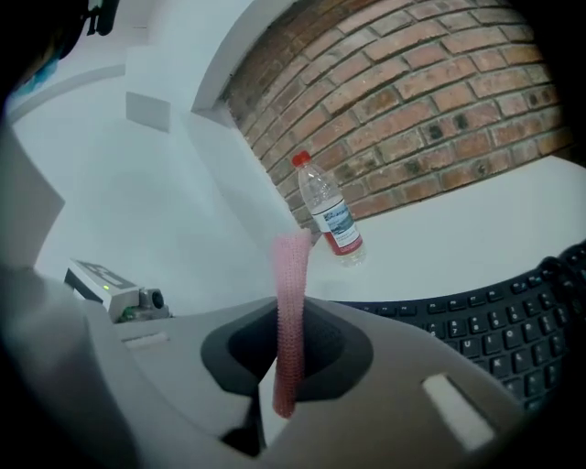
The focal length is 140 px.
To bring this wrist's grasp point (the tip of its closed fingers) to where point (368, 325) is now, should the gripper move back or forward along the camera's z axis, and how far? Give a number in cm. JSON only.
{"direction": "back", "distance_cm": 5.1}

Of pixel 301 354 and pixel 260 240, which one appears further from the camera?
pixel 260 240

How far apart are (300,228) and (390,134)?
0.434 m

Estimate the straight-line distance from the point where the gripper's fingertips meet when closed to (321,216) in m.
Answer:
0.151

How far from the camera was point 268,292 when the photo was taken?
42.9cm

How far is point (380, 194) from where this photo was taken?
34.0 centimetres

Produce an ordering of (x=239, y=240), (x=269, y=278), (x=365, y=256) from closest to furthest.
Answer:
(x=365, y=256)
(x=239, y=240)
(x=269, y=278)

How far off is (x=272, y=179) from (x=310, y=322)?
515mm

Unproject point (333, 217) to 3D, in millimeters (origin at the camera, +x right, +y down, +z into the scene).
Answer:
(64, -21, 219)

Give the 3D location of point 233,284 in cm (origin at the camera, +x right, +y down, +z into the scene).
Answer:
(-17.8, 15.7, 37.1)

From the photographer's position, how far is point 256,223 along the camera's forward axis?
1.493 ft

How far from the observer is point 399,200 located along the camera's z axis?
31.6 cm

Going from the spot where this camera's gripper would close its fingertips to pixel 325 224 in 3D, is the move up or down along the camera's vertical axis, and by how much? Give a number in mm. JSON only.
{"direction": "up", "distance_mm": 63}

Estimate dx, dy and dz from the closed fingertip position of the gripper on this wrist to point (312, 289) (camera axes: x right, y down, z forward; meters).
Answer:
(0.044, 0.065, 0.156)

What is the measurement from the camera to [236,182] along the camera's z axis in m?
0.437

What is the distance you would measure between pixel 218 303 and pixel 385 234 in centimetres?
46.2

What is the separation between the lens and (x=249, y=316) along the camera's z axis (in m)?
0.066

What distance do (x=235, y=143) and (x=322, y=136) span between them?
1.090 feet

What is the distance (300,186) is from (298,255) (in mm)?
167

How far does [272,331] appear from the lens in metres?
0.077

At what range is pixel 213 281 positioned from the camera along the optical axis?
0.343 m

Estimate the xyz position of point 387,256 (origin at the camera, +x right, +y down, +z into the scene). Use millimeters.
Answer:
(167, 47, 218)

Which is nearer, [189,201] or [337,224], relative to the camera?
[337,224]

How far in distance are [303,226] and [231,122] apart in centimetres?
53.1

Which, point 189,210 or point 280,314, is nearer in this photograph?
point 280,314

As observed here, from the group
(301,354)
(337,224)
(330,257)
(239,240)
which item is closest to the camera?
(301,354)

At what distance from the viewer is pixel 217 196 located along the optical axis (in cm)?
39.2
